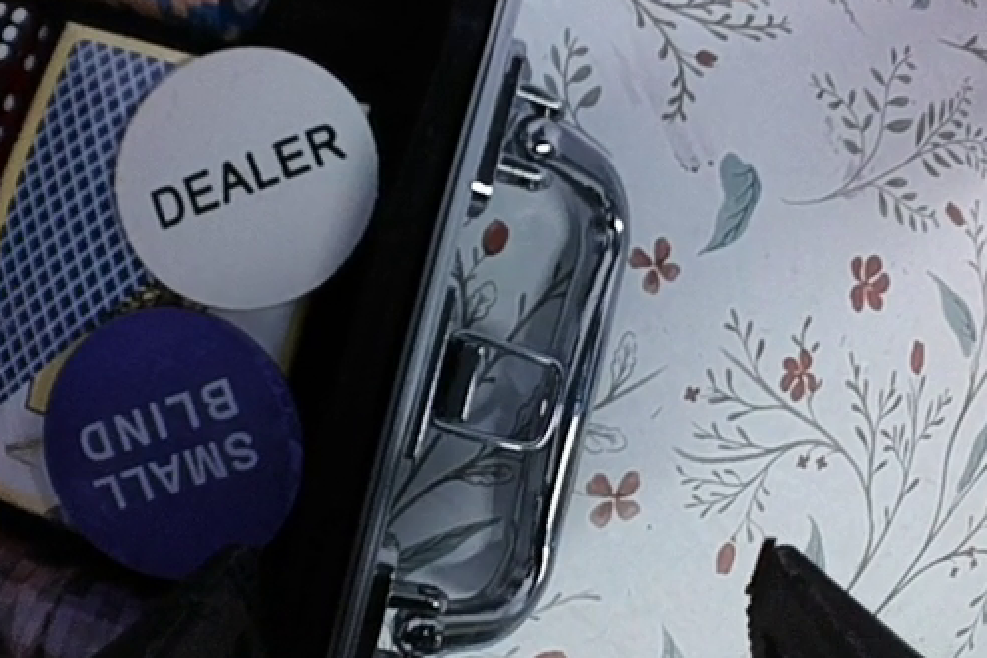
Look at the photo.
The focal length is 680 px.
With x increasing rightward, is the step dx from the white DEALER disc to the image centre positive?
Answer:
Yes.
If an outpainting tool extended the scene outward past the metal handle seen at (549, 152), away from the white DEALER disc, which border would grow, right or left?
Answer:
Right.
